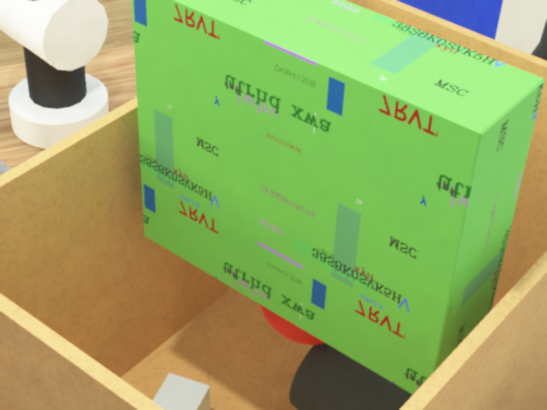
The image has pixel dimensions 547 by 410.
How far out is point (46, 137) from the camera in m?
0.931

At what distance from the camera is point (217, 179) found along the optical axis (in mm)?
574

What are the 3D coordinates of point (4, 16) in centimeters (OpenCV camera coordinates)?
(-23.1, -16.2, 89.2)

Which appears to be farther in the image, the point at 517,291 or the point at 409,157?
the point at 517,291

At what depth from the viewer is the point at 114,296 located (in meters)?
0.686

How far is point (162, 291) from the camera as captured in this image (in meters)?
0.731

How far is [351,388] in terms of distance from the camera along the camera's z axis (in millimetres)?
650

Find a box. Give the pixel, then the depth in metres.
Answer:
(333, 167), 0.510 metres

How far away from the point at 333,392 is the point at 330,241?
0.154m

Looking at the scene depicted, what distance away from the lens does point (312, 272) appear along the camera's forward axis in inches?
22.02

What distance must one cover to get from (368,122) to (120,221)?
0.228m

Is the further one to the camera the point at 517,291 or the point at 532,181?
the point at 532,181

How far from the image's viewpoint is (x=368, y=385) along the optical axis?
0.647 meters

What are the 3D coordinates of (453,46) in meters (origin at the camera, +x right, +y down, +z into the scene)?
(0.086, -0.076, 0.499)

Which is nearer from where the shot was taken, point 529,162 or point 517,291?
point 517,291

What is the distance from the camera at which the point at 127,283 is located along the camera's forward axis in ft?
2.267

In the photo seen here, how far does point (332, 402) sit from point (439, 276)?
7.27 inches

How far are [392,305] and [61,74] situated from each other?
1.589 ft
